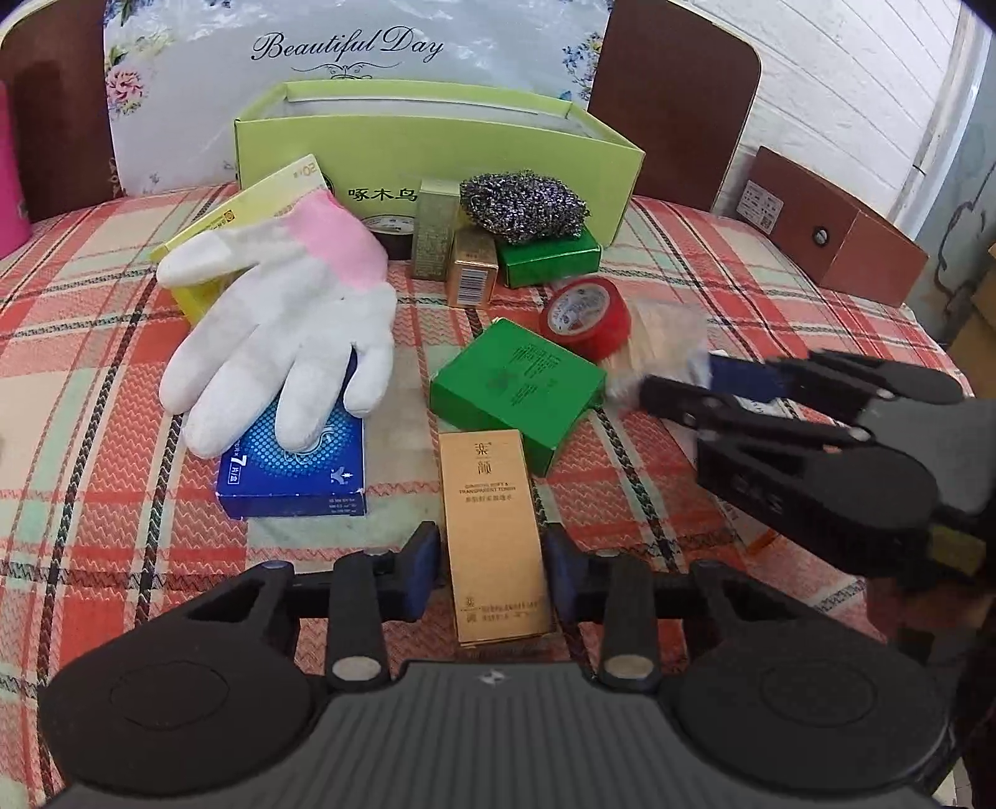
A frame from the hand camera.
### From where this photo was taken, how far away is the yellow box seen at 249,205? Use a full sentence.
Seen from the camera, the yellow box seen at 249,205 lies at a depth of 19 centimetres.

### With the gripper opened to 1 centimetre, will the tall gold box seen at 492,529 fit between the fingers? (Y/N)
N

### Which one's nearer, the open lime-green carton or the green box seen at 517,388? Use a full sentence.
Measured from the camera, the closer of the open lime-green carton and the green box seen at 517,388 is the green box.

### Which one's nearer, the steel scourer or the brown box seen at 835,229? Use a full sentence.
Of the brown box seen at 835,229 and the steel scourer, the one nearer the lens is the steel scourer.

